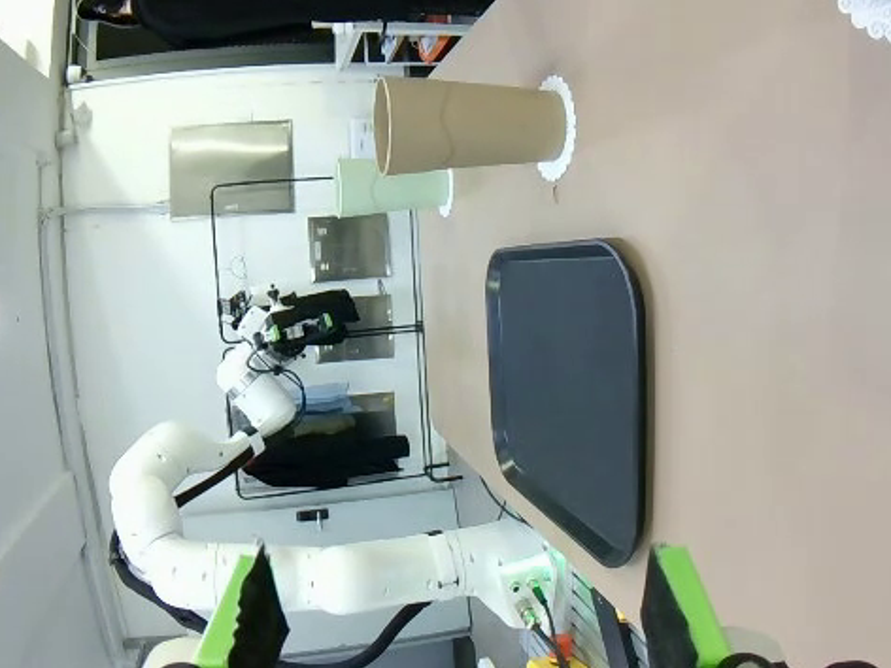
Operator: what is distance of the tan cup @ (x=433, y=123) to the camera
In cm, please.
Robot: About 53.0 centimetres.
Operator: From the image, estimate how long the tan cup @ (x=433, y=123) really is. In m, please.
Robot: About 0.166 metres.
